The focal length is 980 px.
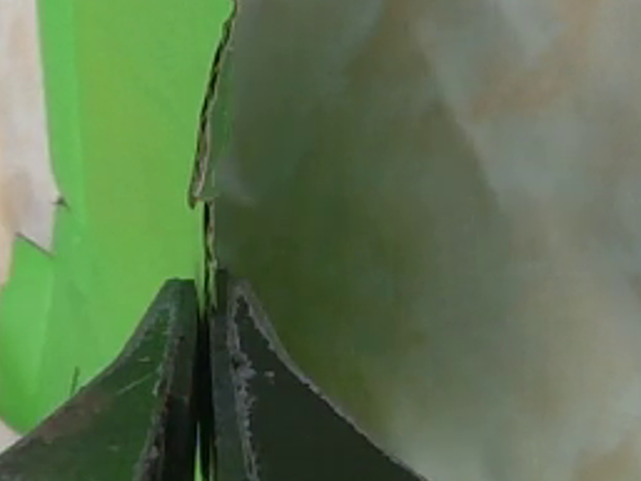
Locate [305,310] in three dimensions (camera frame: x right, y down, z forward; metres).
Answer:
(-0.004, 0.017, 0.239)

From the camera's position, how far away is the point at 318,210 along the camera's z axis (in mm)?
228

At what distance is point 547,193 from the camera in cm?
17.3

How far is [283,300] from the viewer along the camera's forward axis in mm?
247

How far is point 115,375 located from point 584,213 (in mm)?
94

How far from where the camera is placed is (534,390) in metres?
0.184

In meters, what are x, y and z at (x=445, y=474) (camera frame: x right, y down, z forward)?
(0.025, 0.048, 0.209)

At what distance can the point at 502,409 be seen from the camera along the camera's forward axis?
0.629ft

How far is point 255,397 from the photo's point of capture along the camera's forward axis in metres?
0.097

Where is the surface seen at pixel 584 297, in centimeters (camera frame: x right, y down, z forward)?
(4.4, 0.9, 17.1)

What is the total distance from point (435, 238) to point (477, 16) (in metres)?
0.045

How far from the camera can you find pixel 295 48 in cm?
22.2

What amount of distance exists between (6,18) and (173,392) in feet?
1.021

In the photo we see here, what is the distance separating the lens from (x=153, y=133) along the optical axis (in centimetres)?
18.0

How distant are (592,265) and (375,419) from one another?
0.075 m

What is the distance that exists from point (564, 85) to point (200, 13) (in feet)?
0.202

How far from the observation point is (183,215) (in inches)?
6.87
